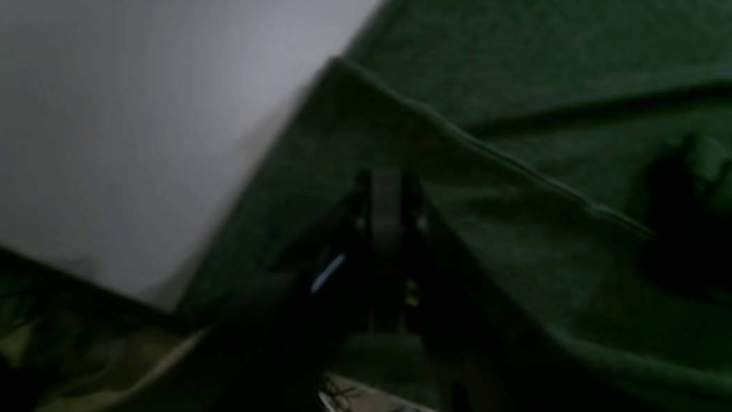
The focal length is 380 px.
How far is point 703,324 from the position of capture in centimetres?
16.2

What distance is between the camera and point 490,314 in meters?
0.063

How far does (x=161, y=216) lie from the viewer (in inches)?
5.35

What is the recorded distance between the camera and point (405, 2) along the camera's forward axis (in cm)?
15.4

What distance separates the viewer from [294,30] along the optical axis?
0.147m

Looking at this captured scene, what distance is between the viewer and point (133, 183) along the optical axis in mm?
136

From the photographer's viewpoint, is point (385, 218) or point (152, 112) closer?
point (385, 218)

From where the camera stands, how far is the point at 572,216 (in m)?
0.156

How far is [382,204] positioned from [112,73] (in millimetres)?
110

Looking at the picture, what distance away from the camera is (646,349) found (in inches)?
6.25

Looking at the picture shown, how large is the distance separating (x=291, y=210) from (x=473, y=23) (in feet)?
0.351

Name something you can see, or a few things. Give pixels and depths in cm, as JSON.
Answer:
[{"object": "t-shirt", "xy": [558, 100], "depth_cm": 16.1}]

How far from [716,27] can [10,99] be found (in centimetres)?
29.6

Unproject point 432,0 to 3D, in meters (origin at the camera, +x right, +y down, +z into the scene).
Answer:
(0.027, -0.083, 0.156)

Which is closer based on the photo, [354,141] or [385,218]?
[385,218]

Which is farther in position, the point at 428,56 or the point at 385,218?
the point at 428,56

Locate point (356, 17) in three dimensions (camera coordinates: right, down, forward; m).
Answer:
(-0.004, -0.073, 0.151)

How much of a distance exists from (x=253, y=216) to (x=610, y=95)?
0.522 feet
